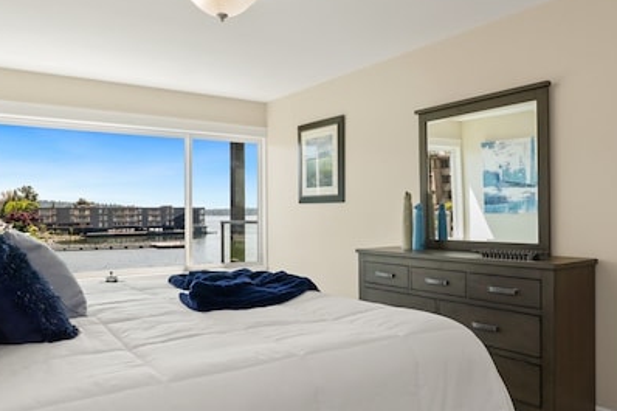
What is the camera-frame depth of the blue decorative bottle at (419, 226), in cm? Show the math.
Edge pixels: (418, 202), (418, 250)
True size parallel to the image plane ~ 35.6 cm
Size in pixels = 250 - 202 = 48 px
Focal length ~ 520 px
Depth = focal length * true size / size in pixels = 520 * 35.6 / 48 = 385.7 cm
